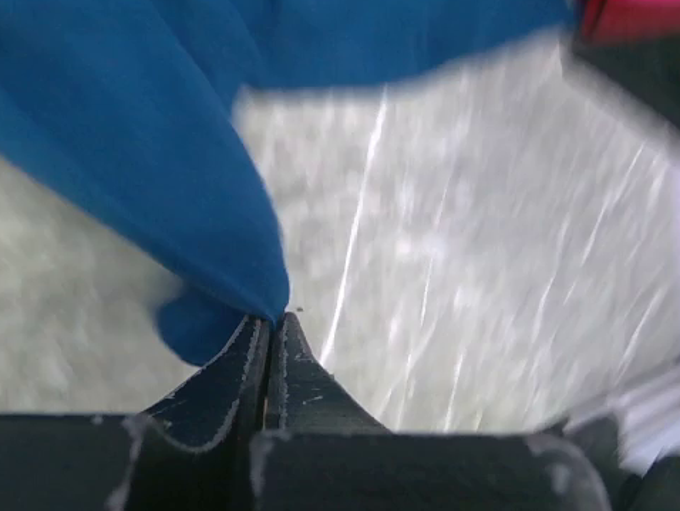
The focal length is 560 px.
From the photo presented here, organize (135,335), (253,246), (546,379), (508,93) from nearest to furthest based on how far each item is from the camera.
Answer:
1. (135,335)
2. (253,246)
3. (508,93)
4. (546,379)

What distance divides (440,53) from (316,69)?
0.113 m

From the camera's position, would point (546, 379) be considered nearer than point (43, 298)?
No

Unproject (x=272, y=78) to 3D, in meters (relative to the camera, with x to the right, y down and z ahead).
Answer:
(-0.040, -0.103, 0.322)

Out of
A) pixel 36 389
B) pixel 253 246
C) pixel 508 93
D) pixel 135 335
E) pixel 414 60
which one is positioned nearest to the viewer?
pixel 36 389

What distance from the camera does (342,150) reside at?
356 mm

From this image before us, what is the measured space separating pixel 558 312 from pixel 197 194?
361 mm

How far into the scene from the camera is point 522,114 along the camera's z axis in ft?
1.544

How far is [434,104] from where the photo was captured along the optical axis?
40.6cm

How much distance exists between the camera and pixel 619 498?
0.440 metres

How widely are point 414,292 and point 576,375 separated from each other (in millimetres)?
231

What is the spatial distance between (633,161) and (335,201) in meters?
0.388

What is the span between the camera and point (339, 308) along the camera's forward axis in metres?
0.358

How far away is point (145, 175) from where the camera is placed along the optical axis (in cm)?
26.8

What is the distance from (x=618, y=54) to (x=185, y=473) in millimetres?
230

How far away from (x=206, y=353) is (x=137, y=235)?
7.2 centimetres

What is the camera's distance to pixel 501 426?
0.465 metres

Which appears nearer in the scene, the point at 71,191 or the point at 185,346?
the point at 71,191

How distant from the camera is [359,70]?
36.2cm

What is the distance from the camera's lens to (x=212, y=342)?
28.9 cm

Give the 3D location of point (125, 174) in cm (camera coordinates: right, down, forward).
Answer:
(-10.4, -3.9, 26.3)

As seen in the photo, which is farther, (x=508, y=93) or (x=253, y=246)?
(x=508, y=93)

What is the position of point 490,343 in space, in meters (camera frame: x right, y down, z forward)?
(0.119, 0.070, 0.453)
